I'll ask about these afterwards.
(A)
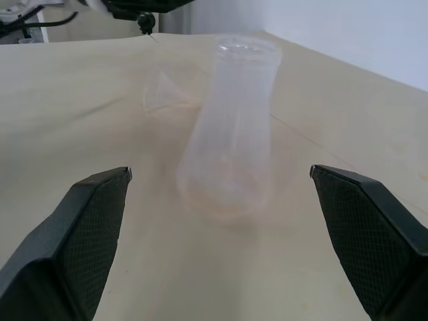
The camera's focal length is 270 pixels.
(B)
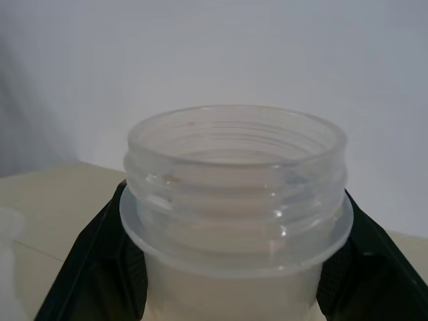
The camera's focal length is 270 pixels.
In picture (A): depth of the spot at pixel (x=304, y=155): 11.6 inches
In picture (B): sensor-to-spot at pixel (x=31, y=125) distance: 32.5 inches
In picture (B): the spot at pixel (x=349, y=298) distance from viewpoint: 2.5 inches
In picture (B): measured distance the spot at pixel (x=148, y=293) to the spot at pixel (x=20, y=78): 37.8 inches
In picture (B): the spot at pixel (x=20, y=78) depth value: 31.4 inches
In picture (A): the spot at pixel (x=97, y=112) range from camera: 13.0 inches
